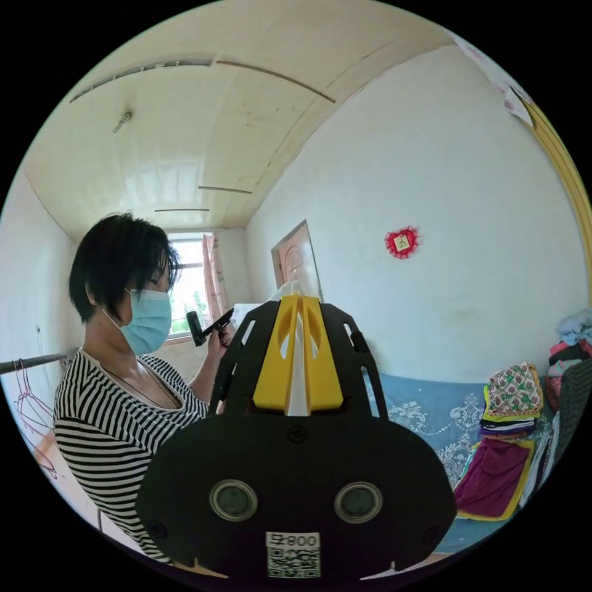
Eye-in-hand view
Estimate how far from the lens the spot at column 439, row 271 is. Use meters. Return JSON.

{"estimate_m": 1.12}

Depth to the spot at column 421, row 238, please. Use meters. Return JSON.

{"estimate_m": 1.20}

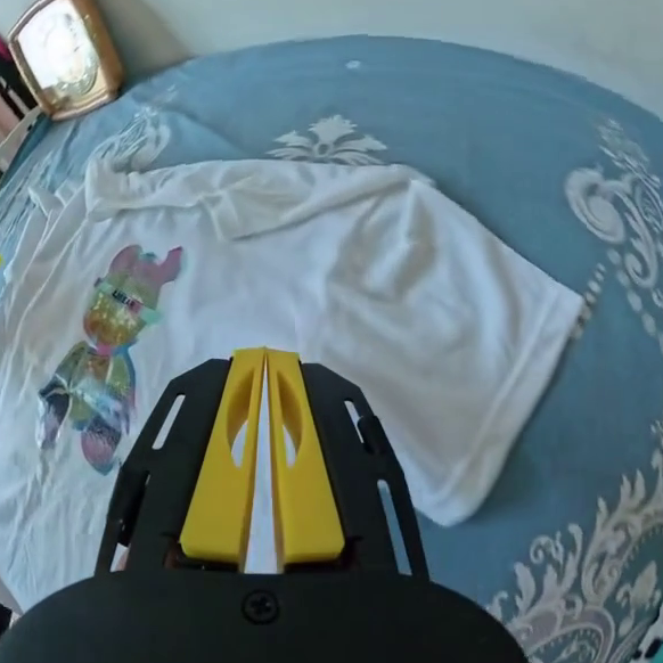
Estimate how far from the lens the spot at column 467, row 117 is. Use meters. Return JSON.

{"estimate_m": 0.40}

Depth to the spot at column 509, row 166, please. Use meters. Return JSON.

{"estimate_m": 0.35}

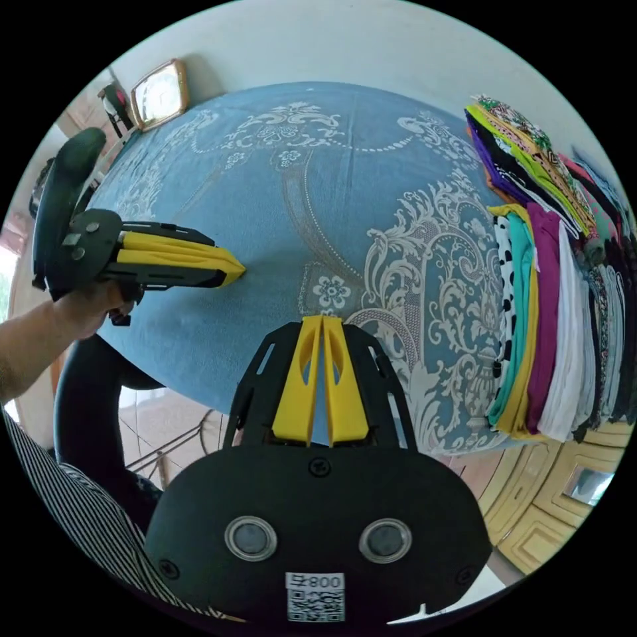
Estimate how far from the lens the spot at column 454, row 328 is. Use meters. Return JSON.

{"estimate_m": 0.24}

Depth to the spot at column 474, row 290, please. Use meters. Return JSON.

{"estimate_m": 0.25}

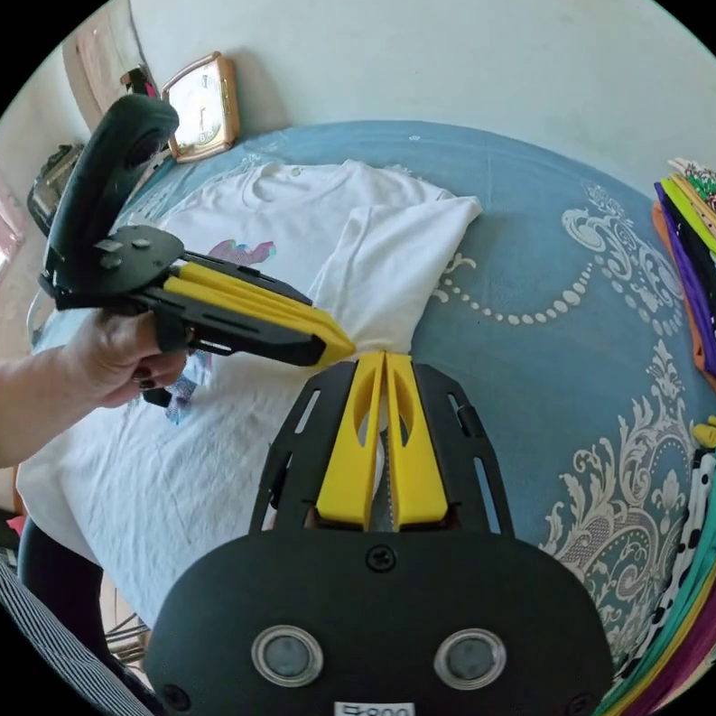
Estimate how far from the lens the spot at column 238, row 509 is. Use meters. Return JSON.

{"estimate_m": 0.21}

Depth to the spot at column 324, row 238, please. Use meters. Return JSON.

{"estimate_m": 0.35}

